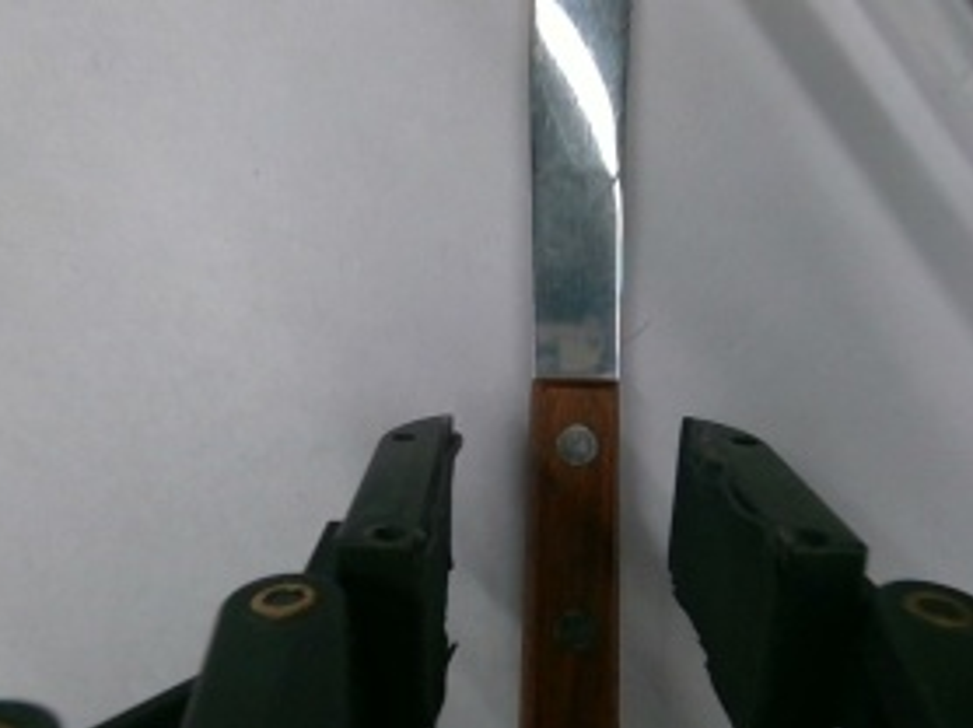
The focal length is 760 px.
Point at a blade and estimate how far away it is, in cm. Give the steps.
Pixel: (579, 47)
Edge pixels: (533, 189), (621, 189)
Size in the image = 621 - 533 = 88 px
Real size ~ 1.4 cm
Distance from the camera = focal length * real size / size in the image = 760 * 1.4 / 88 = 12.1 cm
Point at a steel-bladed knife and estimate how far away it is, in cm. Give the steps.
Pixel: (589, 253)
Edge pixels: (531, 419), (619, 420)
Size in the image = sqrt((619 - 531)**2 + (420 - 419)**2) = 88 px
Real size ~ 1.4 cm
Distance from the camera = focal length * real size / size in the image = 760 * 1.4 / 88 = 12.1 cm
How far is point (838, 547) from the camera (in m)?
0.069
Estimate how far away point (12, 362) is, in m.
0.118
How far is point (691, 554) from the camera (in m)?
0.092
